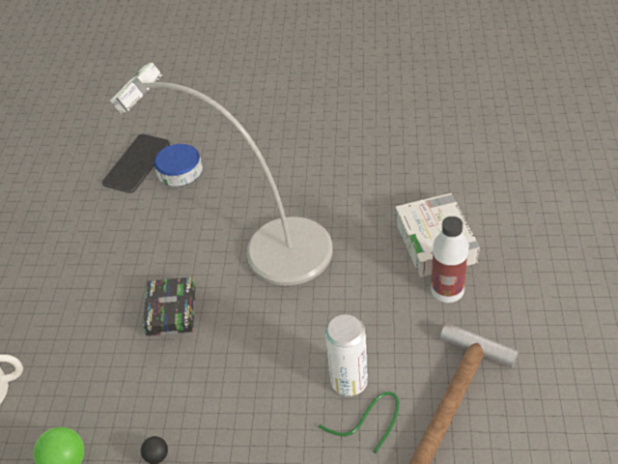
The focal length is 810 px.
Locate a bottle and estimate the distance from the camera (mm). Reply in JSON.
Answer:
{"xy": [449, 261], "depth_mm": 1177}

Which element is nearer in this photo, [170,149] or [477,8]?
[170,149]

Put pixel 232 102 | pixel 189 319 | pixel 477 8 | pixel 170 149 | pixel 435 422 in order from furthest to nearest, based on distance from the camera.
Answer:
pixel 477 8 → pixel 232 102 → pixel 170 149 → pixel 189 319 → pixel 435 422

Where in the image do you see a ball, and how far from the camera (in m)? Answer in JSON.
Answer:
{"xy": [59, 447], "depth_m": 1.067}

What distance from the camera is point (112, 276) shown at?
1.339 meters

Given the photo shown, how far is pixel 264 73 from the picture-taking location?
167.1 centimetres

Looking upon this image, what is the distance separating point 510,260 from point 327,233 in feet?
0.979

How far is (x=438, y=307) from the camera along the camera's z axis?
1245 millimetres

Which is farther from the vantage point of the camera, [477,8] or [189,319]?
[477,8]

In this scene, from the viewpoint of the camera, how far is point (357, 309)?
125.5 centimetres

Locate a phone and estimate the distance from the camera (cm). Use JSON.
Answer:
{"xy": [134, 163], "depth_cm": 150.8}

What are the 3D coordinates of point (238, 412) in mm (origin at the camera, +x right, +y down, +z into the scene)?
(-102, 258, 1152)

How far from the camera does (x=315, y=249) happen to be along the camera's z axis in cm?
131.9

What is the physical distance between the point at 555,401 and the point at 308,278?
41.4cm

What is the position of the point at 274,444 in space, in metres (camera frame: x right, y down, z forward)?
(-0.047, 0.293, 1.115)

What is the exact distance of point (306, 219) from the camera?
1.365 meters

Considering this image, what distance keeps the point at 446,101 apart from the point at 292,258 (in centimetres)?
49.1

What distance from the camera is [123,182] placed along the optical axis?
147.7 centimetres

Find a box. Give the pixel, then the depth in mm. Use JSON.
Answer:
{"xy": [427, 225], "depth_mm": 1306}

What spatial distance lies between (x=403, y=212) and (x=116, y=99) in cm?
49.1

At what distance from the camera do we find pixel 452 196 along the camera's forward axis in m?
1.344
